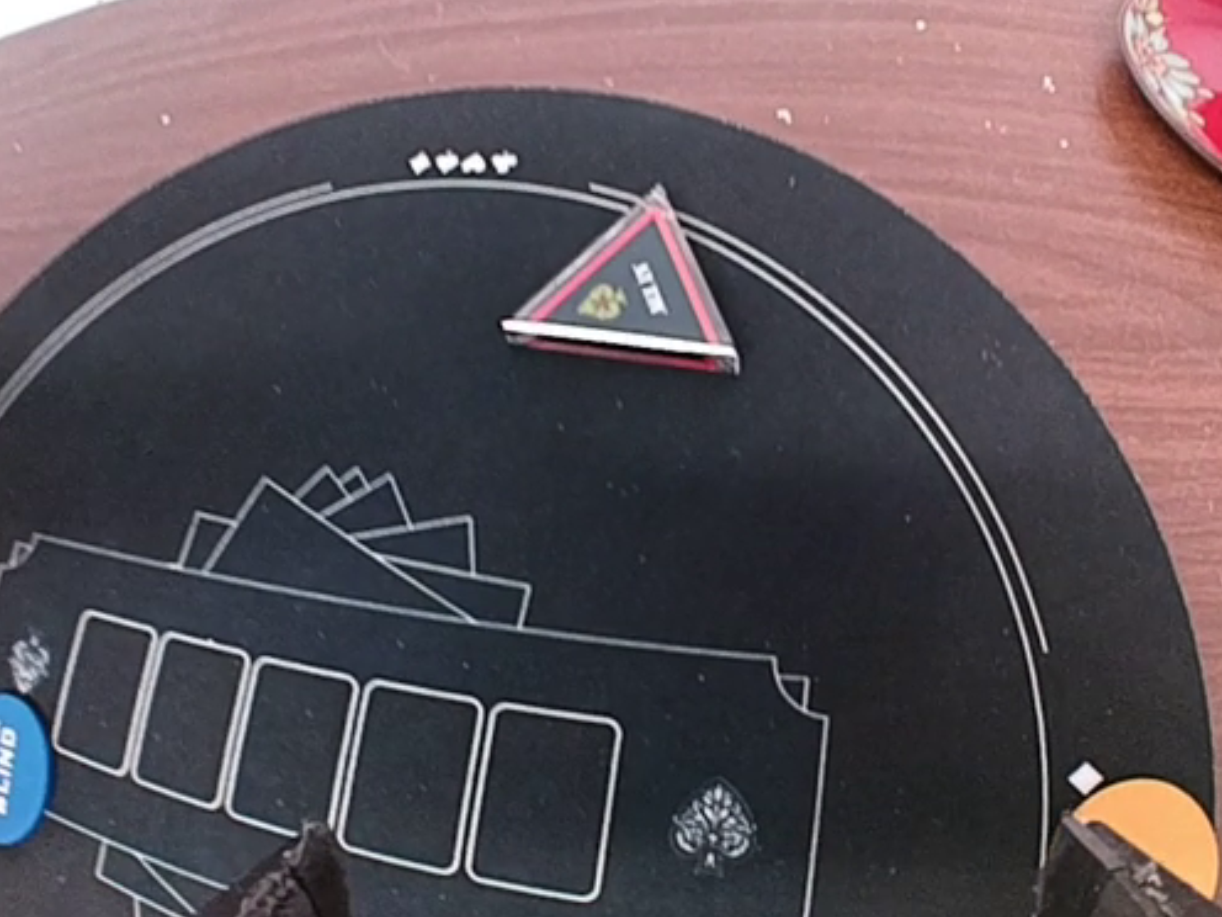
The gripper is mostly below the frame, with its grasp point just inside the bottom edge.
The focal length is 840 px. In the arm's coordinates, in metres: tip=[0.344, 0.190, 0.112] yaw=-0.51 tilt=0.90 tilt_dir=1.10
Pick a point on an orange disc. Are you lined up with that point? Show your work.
Orange disc: pixel (1149, 812)
Where the gripper would land, going straight down: (727, 868)
Gap right in the image: about 0.107 m
Gap up in the image: about 0.003 m
Image right, in the arm's axes = (cos(yaw), sin(yaw)) = (cos(-0.51), sin(-0.51)) = (0.873, -0.488)
Image up, in the arm's axes = (-sin(yaw), cos(yaw)) = (0.488, 0.873)
Move = gap right * image right + gap up * image up = 0.107 * (0.873, -0.488) + 0.003 * (0.488, 0.873) = (0.095, -0.050) m
New position = tip + move = (0.344, 0.190) + (0.095, -0.050) = (0.439, 0.140) m
Length of the move = sqrt(0.095^2 + (-0.050)^2) = 0.107 m
Lined up (within 0.02 m)? 0.107 >= 0.02, so no
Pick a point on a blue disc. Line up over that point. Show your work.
Blue disc: pixel (3, 767)
Where the gripper would land, going straight down: (727, 868)
Gap right in the image: about -0.224 m
Gap up in the image: about 0.005 m
Image right, in the arm's axes = (cos(yaw), sin(yaw)) = (cos(-0.51), sin(-0.51)) = (0.873, -0.488)
Image up, in the arm's axes = (-sin(yaw), cos(yaw)) = (0.488, 0.873)
Move = gap right * image right + gap up * image up = -0.224 * (0.873, -0.488) + 0.005 * (0.488, 0.873) = (-0.193, 0.114) m
New position = tip + move = (0.344, 0.190) + (-0.193, 0.114) = (0.151, 0.304) m
Length of the move = sqrt((-0.193)^2 + 0.114^2) = 0.224 m
Lined up before the move (within 0.02 m)? 0.224 >= 0.02, so no
